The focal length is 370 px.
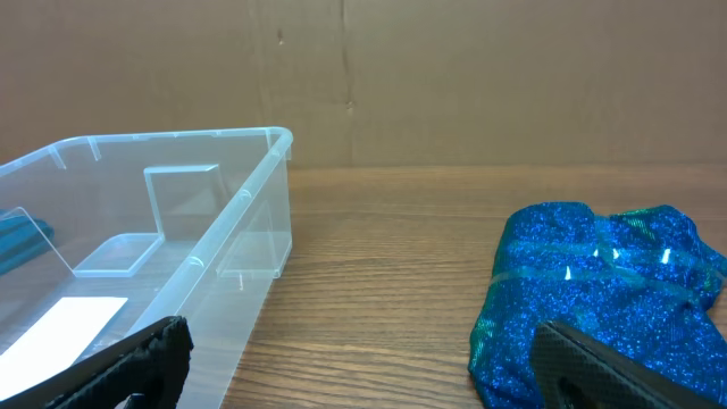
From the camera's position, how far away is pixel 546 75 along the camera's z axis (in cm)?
54.7

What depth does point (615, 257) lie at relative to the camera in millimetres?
302

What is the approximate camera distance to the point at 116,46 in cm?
60.2

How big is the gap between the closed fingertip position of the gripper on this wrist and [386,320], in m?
0.25

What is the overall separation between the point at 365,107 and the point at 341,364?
419mm

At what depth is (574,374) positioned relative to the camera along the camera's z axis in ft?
0.25

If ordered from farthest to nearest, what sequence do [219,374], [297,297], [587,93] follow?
[587,93], [297,297], [219,374]

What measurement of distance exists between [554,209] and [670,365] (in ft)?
0.56

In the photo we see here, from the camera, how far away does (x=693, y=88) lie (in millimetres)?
530

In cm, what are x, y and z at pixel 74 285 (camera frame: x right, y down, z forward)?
(-31.1, 9.0, 39.7)

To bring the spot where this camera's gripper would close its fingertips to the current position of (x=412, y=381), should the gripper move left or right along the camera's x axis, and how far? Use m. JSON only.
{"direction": "right", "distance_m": 0.040}

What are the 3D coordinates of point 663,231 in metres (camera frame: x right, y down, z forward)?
(0.253, 0.024, 0.304)

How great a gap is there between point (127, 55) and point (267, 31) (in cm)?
24.7

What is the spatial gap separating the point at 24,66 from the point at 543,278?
86.2cm

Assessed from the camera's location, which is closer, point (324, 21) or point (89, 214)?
point (89, 214)

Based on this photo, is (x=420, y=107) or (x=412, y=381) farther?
(x=420, y=107)

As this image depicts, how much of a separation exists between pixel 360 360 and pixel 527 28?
0.50 meters

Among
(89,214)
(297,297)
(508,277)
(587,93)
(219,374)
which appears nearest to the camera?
(219,374)

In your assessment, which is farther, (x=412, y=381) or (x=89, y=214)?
(x=89, y=214)

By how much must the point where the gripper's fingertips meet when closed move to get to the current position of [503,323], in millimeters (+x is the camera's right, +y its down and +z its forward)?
(105, 53, 174)

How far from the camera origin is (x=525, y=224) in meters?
0.36

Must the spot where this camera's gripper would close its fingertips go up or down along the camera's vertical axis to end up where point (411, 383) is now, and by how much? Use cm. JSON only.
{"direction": "down", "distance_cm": 10.0}

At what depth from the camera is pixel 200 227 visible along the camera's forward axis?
1.479 ft

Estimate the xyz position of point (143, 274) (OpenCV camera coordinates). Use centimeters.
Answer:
(-24.1, 8.0, 40.8)

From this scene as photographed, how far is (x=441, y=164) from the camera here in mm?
627

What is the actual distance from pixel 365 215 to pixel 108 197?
0.32m

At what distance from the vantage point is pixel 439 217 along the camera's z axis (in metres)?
0.48
